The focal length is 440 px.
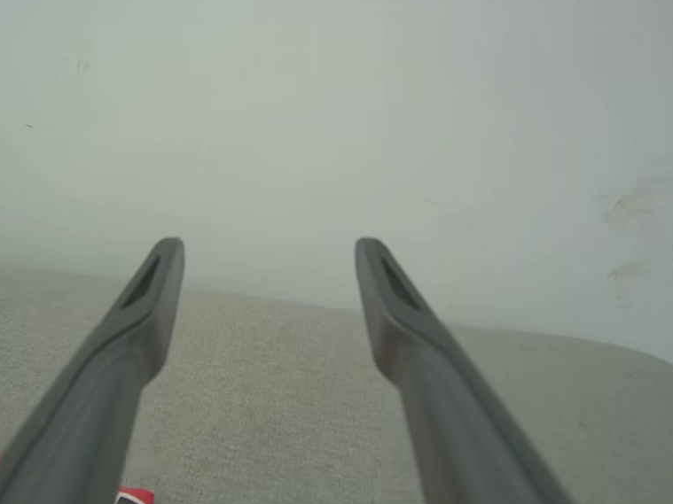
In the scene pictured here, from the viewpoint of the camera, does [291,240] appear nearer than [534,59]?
No

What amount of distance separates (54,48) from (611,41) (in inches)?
28.05

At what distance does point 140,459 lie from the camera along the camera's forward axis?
10.53 inches

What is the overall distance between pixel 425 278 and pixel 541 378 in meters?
0.240

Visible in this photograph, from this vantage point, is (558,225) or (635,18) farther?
(558,225)

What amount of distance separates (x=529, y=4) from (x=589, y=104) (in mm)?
135

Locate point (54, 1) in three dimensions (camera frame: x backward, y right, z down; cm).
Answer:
(-52.3, -39.1, -35.2)

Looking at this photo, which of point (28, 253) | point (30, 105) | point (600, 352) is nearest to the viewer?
point (600, 352)

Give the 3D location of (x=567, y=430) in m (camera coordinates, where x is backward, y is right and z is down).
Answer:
(-0.356, 0.170, 0.132)

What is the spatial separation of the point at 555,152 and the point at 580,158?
2.9cm

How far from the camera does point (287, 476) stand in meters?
0.277

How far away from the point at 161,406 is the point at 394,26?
1.580 feet

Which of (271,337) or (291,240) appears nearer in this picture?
(271,337)

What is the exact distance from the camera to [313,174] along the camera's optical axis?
59.3 cm

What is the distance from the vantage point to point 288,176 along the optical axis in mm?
596

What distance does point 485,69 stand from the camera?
531mm

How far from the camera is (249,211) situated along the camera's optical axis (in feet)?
2.028

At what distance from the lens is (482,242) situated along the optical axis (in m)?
0.613

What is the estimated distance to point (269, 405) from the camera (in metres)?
0.328

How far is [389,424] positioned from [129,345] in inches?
11.47

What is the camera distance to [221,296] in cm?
49.6

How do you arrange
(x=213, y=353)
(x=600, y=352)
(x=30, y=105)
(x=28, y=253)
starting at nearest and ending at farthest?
(x=213, y=353) < (x=600, y=352) < (x=30, y=105) < (x=28, y=253)

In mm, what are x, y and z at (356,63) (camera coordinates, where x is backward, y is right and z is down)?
(-536, 24, -237)
